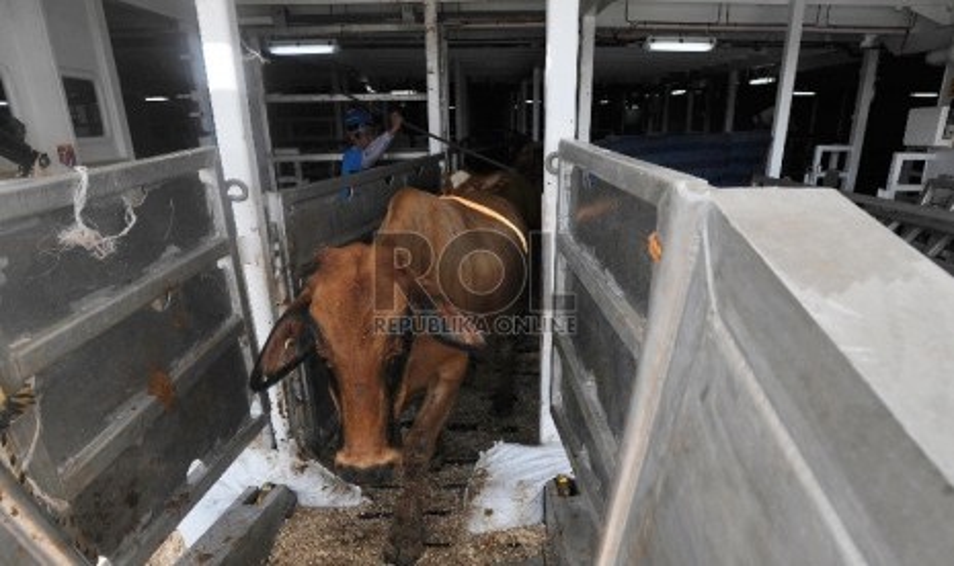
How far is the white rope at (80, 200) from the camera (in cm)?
153.1
